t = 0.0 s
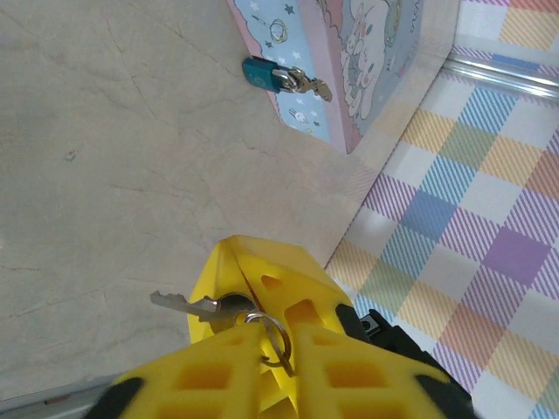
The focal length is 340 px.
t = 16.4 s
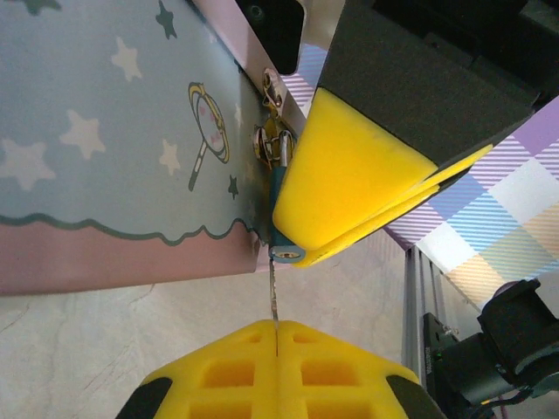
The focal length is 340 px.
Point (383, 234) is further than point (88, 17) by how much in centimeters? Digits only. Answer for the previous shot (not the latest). 60.4
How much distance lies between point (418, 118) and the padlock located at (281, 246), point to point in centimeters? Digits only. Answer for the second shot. 4.9
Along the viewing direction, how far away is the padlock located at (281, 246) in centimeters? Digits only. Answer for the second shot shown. 9.9
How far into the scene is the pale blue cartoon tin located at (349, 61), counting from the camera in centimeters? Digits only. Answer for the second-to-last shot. 22.3
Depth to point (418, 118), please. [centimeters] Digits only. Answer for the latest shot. 8.3
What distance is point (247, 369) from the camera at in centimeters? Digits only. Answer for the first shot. 6.7
